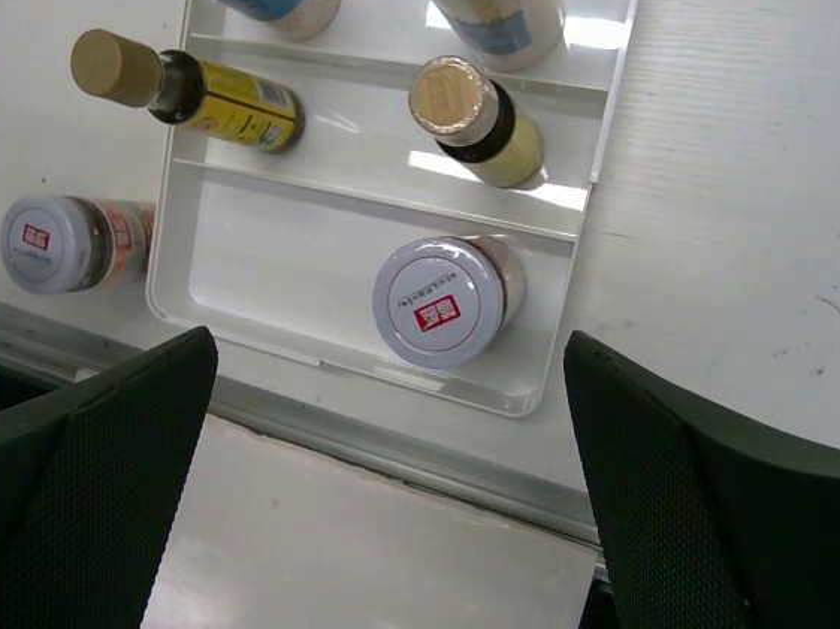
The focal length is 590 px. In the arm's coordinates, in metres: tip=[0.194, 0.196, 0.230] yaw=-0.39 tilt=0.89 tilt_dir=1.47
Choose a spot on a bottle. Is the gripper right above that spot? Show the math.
Bottle: pixel (221, 102)
Spot straight below the gripper: (486, 304)
Error right in the picture: about -0.142 m
Error up in the picture: about 0.100 m
Picture right, in the arm's axes = (cos(yaw), sin(yaw)) = (cos(-0.39), sin(-0.39)) = (0.925, -0.380)
Picture up, in the arm's axes = (-sin(yaw), cos(yaw)) = (0.380, 0.925)
Move = error right * picture right + error up * picture up = -0.142 * (0.925, -0.380) + 0.100 * (0.380, 0.925) = (-0.093, 0.146) m
Target = tip + move = (0.194, 0.196) + (-0.093, 0.146) = (0.101, 0.342) m
Distance to move = sqrt((-0.093)^2 + 0.146^2) = 0.173 m
Lined up (within 0.02 m)? 0.173 >= 0.02, so no
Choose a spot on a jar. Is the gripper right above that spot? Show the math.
Jar: pixel (447, 293)
Spot straight below the gripper: (486, 304)
Error right in the picture: about -0.018 m
Error up in the picture: about 0.004 m
Picture right, in the arm's axes = (cos(yaw), sin(yaw)) = (cos(-0.39), sin(-0.39)) = (0.925, -0.380)
Picture up, in the arm's axes = (-sin(yaw), cos(yaw)) = (0.380, 0.925)
Move = error right * picture right + error up * picture up = -0.018 * (0.925, -0.380) + 0.004 * (0.380, 0.925) = (-0.015, 0.011) m
Target = tip + move = (0.194, 0.196) + (-0.015, 0.011) = (0.179, 0.207) m
Distance to move = sqrt((-0.015)^2 + 0.011^2) = 0.019 m
Lined up (within 0.02 m)? 0.019 < 0.02, so yes
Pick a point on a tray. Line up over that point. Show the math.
Tray: pixel (271, 244)
Spot straight below the gripper: (486, 304)
Error right in the picture: about -0.169 m
Error up in the picture: about 0.027 m
Picture right, in the arm's axes = (cos(yaw), sin(yaw)) = (cos(-0.39), sin(-0.39)) = (0.925, -0.380)
Picture up, in the arm's axes = (-sin(yaw), cos(yaw)) = (0.380, 0.925)
Move = error right * picture right + error up * picture up = -0.169 * (0.925, -0.380) + 0.027 * (0.380, 0.925) = (-0.146, 0.089) m
Target = tip + move = (0.194, 0.196) + (-0.146, 0.089) = (0.048, 0.285) m
Distance to move = sqrt((-0.146)^2 + 0.089^2) = 0.171 m
Lined up before moving (within 0.02 m)? 0.171 >= 0.02, so no
